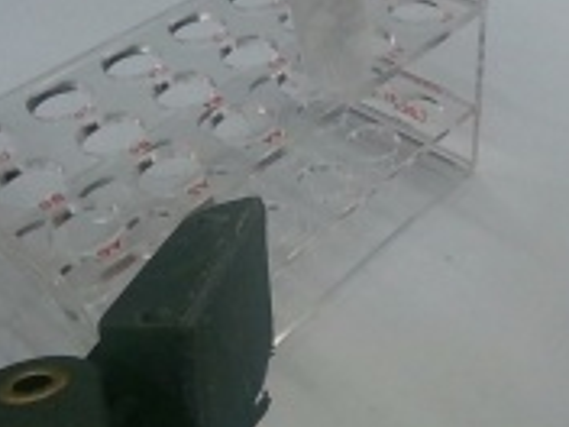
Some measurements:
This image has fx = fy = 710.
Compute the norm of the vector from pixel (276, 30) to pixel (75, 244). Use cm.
9.6
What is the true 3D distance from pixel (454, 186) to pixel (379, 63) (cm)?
7.6
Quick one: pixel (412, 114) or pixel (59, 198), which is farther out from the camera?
pixel (412, 114)
